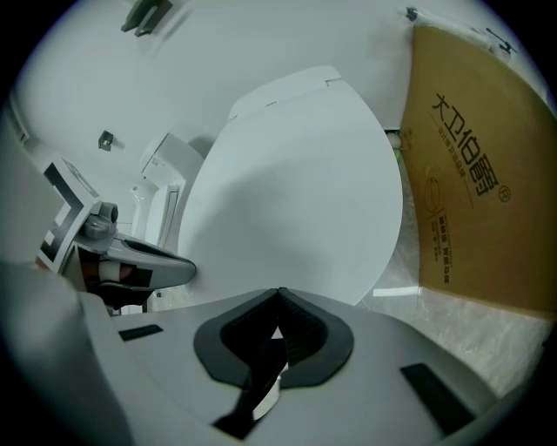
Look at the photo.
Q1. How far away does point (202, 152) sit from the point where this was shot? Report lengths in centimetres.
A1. 87.3 centimeters

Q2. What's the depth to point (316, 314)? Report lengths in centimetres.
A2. 6.2 centimeters

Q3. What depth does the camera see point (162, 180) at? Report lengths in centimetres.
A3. 66.5 centimeters

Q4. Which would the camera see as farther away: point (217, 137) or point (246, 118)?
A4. point (217, 137)

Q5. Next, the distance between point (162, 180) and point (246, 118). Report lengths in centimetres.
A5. 75.2 centimeters

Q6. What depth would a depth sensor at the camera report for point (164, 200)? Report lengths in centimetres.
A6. 55.3 centimeters

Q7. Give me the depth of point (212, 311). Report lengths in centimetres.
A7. 6.7 centimeters

